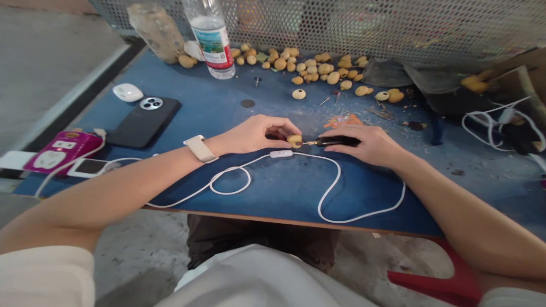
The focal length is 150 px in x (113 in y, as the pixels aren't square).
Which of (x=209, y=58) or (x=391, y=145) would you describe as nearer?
(x=391, y=145)

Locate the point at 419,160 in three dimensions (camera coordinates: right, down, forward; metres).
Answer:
(0.231, 0.014, 0.238)

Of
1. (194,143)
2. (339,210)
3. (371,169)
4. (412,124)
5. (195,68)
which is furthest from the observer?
(195,68)

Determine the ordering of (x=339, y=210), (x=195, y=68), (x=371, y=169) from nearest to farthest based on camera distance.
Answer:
1. (x=339, y=210)
2. (x=371, y=169)
3. (x=195, y=68)

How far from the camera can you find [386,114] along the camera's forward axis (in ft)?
1.191

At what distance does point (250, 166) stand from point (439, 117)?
461 millimetres

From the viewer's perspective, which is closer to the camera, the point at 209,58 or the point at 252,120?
the point at 252,120

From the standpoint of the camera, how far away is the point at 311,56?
432 millimetres

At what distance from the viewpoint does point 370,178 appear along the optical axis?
0.290 m

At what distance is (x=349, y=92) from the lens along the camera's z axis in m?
0.387

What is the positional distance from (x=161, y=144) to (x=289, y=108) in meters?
0.293

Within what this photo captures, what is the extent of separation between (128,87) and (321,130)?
0.441m

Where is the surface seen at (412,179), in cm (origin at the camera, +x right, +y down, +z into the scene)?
(22.7, 5.6, 24.4)

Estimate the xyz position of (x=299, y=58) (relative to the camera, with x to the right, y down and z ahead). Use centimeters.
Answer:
(7.6, -36.7, 43.0)

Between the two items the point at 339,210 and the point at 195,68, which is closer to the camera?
the point at 339,210

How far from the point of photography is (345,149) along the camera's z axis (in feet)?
0.901

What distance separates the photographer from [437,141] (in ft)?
1.085

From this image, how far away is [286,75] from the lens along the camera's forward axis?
1.301 ft

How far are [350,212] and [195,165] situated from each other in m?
0.282

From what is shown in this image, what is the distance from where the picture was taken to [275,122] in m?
0.245

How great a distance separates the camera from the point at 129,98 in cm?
30.9

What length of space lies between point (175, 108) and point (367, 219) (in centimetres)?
47.9

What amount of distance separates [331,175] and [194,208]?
254 millimetres
